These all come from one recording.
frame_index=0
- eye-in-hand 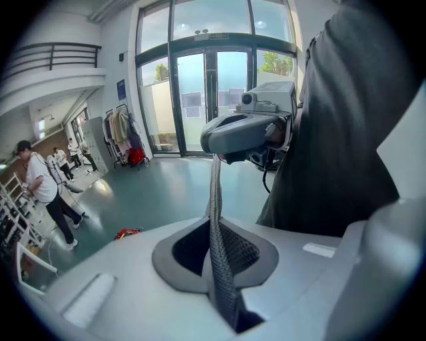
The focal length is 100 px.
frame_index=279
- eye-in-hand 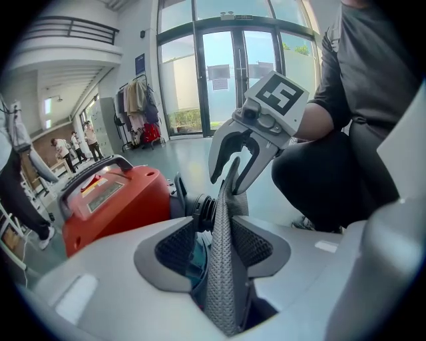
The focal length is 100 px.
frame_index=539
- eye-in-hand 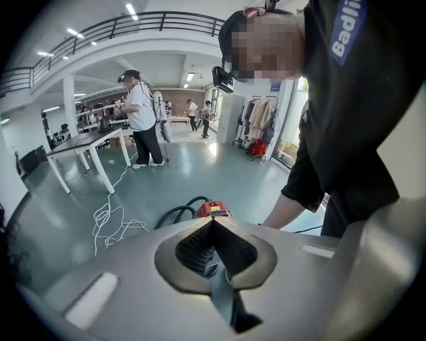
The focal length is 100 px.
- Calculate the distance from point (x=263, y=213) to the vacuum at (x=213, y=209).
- 0.91 m.
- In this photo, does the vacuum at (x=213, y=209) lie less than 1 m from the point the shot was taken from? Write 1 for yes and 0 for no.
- 1
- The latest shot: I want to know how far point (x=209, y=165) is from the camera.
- 2.02 m.
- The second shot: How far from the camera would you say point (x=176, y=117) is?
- 2.15 m.
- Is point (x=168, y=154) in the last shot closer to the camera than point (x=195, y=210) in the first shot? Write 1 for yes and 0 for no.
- 0
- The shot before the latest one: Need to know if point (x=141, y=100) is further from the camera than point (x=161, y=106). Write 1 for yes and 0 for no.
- 0
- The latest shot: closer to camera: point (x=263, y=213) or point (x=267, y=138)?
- Point (x=263, y=213).
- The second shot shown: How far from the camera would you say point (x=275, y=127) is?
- 0.12 m.
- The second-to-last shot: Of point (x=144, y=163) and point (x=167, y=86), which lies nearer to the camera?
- Point (x=144, y=163).
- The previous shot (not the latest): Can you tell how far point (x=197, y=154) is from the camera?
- 1.43 m.
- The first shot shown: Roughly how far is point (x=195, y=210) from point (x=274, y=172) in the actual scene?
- 1.71 m.
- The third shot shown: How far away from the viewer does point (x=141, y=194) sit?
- 1.17 m.
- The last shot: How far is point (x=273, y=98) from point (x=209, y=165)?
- 2.04 m.
